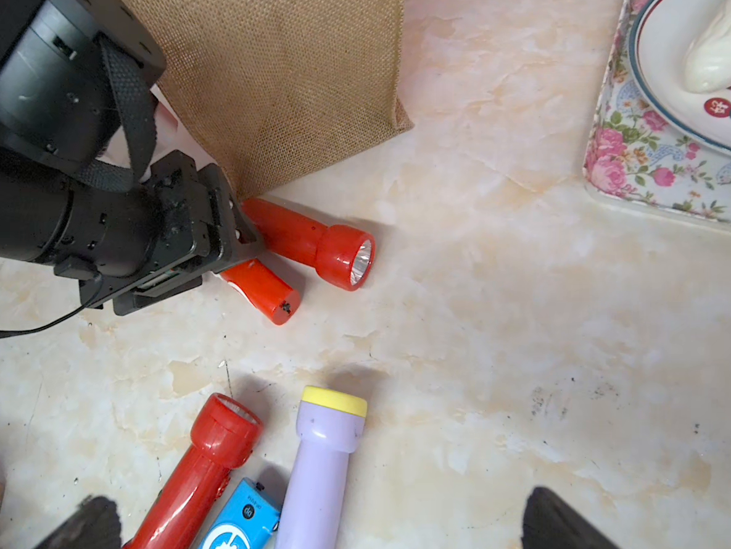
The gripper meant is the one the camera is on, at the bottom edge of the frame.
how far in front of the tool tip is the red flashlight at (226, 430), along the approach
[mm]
146 mm.
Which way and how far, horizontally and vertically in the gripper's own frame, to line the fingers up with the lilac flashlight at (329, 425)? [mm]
Right by 4 mm, down by 107 mm.
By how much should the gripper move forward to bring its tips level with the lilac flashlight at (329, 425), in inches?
5.4 in.
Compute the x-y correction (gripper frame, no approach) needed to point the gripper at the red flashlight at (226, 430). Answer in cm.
Left by 6.6 cm, down by 12.2 cm.
